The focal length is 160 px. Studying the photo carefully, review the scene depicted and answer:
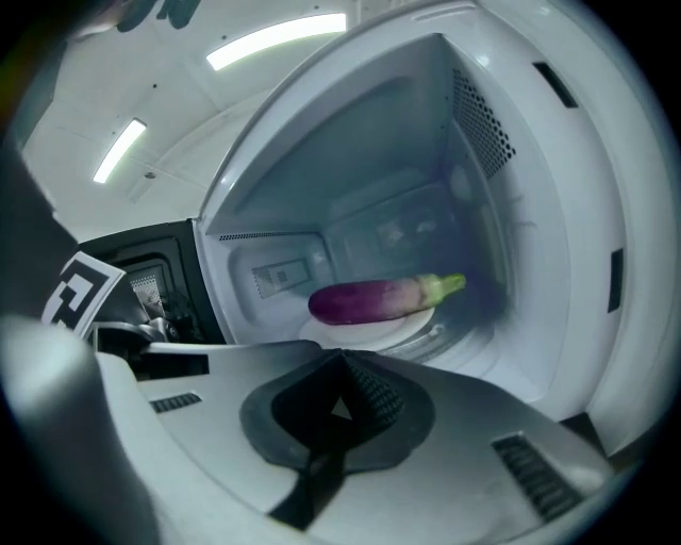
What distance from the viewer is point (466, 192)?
121mm

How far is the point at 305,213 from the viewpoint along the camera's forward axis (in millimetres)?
261

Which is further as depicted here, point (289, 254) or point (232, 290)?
point (289, 254)

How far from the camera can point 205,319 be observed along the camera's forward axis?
16.6 centimetres

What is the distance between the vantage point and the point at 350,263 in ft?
1.254

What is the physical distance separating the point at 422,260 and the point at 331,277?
21.0 centimetres

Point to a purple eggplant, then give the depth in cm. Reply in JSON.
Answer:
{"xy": [371, 299], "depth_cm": 15.1}

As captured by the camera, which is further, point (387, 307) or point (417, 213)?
point (417, 213)

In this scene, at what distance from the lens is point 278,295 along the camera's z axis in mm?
283

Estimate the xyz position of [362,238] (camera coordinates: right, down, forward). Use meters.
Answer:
(0.046, -0.068, 0.354)

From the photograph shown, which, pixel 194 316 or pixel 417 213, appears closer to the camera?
pixel 194 316

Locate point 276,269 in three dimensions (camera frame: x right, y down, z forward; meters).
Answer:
(-0.124, 0.001, 0.292)

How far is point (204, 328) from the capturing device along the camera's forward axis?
16.3 centimetres

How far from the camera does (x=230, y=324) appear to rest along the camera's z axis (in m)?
0.181

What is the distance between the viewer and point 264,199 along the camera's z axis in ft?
0.524

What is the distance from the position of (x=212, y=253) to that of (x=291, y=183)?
5.47 inches

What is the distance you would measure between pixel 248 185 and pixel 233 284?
0.140 m

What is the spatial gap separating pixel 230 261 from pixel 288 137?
0.597 ft

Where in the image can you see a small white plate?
[413,324]
